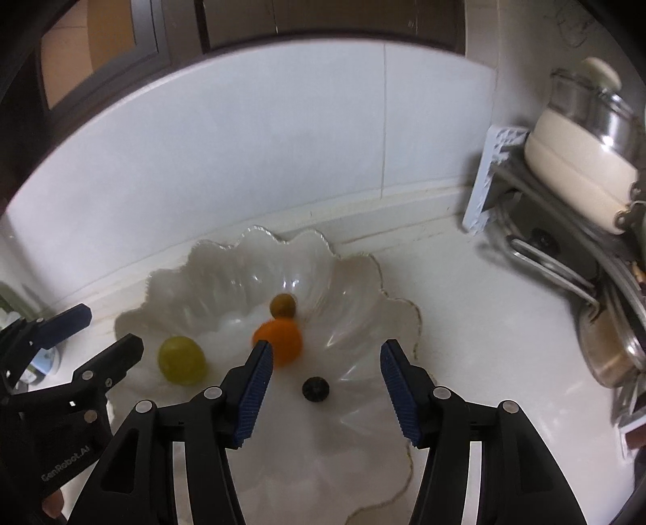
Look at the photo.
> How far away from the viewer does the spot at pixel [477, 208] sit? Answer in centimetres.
Looks like 28.0 centimetres.
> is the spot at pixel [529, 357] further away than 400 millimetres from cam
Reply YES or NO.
NO
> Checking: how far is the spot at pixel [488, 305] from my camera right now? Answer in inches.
It's about 9.8 inches away.
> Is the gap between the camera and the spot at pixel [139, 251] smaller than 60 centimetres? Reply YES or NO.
YES
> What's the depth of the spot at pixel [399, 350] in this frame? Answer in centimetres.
Approximately 10.1 centimetres.
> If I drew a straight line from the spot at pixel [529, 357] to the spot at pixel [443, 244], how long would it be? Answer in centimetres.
Best guess: 18.9 centimetres.
